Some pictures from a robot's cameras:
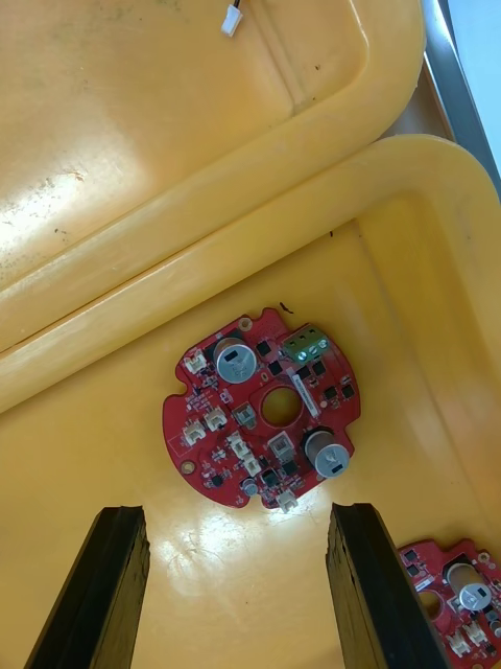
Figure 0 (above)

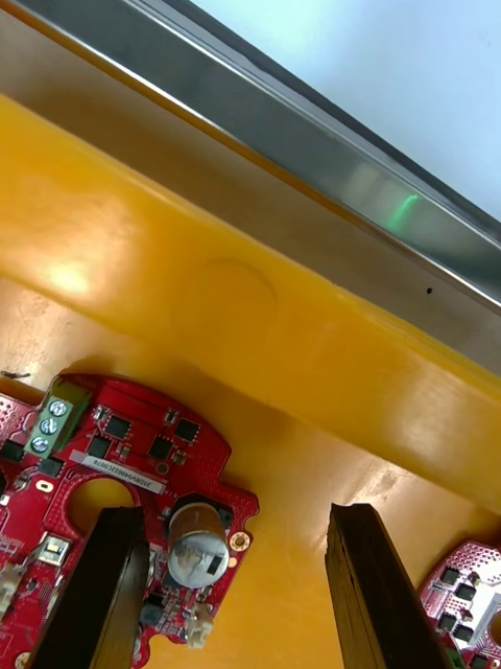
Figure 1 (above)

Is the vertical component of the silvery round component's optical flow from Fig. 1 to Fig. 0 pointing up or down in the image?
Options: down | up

up

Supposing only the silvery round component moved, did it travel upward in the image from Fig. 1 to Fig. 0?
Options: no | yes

yes

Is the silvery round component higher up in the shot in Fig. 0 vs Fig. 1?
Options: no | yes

yes

